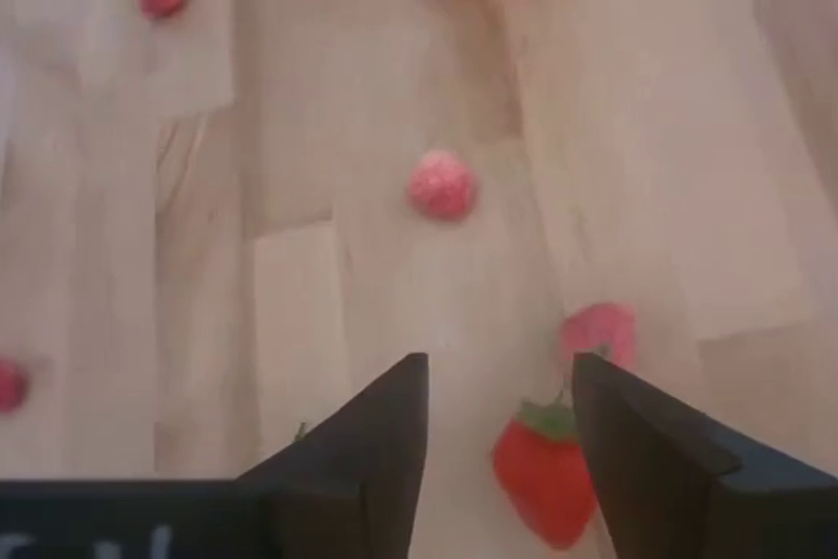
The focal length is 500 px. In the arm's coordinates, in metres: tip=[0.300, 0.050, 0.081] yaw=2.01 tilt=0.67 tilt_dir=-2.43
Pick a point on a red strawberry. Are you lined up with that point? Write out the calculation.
Red strawberry: pixel (599, 326)
Where the gripper would land, going straight down: (537, 393)
Error right in the picture ≈ 0.025 m
Error up in the picture ≈ 0.023 m
Picture right, in the arm's axes = (cos(yaw), sin(yaw)) = (cos(2.01), sin(2.01)) = (-0.425, 0.905)
Picture up, in the arm's axes = (-sin(yaw), cos(yaw)) = (-0.905, -0.425)
Move = error right * picture right + error up * picture up = 0.025 * (-0.425, 0.905) + 0.023 * (-0.905, -0.425) = (-0.031, 0.013) m
Target = tip + move = (0.300, 0.050) + (-0.031, 0.013) = (0.269, 0.063) m
Length of the move = sqrt((-0.031)^2 + 0.013^2) = 0.034 m
Lined up (within 0.02 m)? 0.034 >= 0.02, so no
